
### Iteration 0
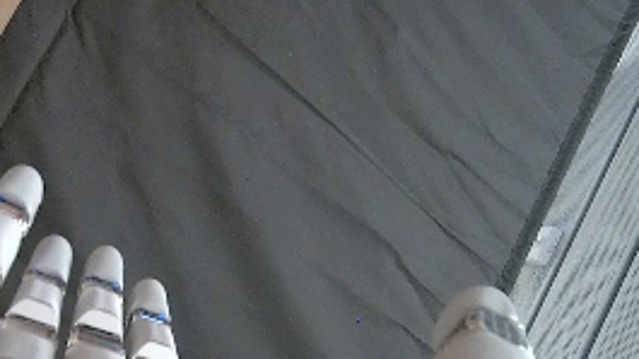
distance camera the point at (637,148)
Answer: 216.4 centimetres.
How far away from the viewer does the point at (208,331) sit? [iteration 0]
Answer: 72.1 centimetres.
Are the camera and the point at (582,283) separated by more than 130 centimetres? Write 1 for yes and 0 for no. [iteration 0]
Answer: 1

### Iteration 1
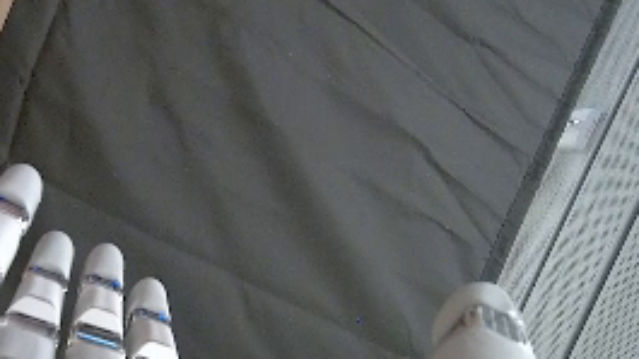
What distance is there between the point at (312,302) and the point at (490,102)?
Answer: 42.1 centimetres.
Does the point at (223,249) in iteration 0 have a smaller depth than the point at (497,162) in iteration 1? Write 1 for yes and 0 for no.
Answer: 1
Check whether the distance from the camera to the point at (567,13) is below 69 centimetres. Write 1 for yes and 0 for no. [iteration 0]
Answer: 0
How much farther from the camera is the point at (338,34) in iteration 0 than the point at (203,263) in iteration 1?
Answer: 11.5 centimetres.
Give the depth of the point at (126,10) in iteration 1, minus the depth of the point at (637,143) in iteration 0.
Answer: -147.4 centimetres.
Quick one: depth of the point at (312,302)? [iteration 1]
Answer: 84.6 centimetres.
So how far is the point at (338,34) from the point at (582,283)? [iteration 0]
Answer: 142.2 centimetres.
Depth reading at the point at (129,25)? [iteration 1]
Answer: 70.6 centimetres.
